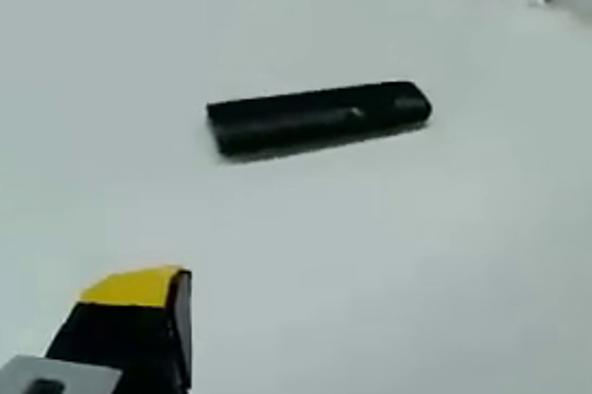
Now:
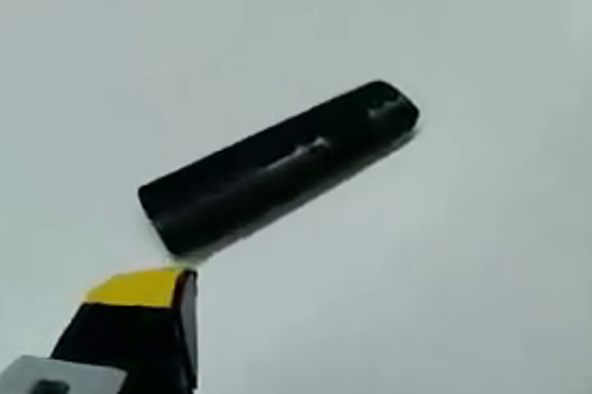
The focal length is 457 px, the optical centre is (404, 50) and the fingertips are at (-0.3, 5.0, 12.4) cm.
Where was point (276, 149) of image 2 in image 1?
[317, 106]
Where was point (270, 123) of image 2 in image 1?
[316, 88]
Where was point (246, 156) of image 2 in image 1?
[292, 104]
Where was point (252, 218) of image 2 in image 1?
[286, 145]
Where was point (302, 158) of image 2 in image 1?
[336, 117]
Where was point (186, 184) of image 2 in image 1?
[242, 111]
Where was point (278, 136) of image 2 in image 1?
[321, 98]
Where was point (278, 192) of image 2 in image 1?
[310, 134]
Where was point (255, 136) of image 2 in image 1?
[303, 94]
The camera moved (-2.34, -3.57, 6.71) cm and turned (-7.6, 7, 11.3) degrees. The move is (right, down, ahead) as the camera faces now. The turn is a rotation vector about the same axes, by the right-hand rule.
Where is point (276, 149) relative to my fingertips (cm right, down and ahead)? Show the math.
Match in image 1: (317, 106)
Lens distortion: small
Corrected for the turn = (317, 106) rotated by (7.6, -7, -11.3) degrees = (266, 68)
Shift in y = 68 - 149 = -81 px
Pixels from centre = 68 - 50 = 18 px
Depth = (focal length * move down - pixels from centre * move ahead) / shift = (457 * (-3.57) - 18 * 6.71) / (-81) = (-1631.49 - 120.78) / (-81) = -1752.27 / (-81) = 21.6 cm
Right of the camera: about -6.3 cm
Down from the camera: about 4.9 cm
Offset = (right, down, depth) - fingertips = (-6.3, 4.9, 21.6) - (-0.3, 5.0, 12.4) = (-6.0, -0.1, 9.2) cm
Between the fingers? no
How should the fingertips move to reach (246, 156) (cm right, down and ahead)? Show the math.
Match in image 1: (292, 104)
Lens distortion: small
Corrected for the turn = (292, 104) rotated by (7.6, -7, -11.3) degrees = (240, 71)
Shift in y = 71 - 156 = -85 px
Pixels from centre = 71 - 50 = 21 px
Depth = (focal length * move down - pixels from centre * move ahead) / shift = (457 * (-3.57) - 21 * 6.71) / (-85) = (-1631.49 - 140.91) / (-85) = -1772.4 / (-85) = 20.9 cm
Right of the camera: about -7.7 cm
Down from the camera: about 5.1 cm
Offset = (right, down, depth) - fingertips = (-7.7, 5.1, 20.9) - (-0.3, 5.0, 12.4) = (-7.4, 0.1, 8.5) cm
Between the fingers? no
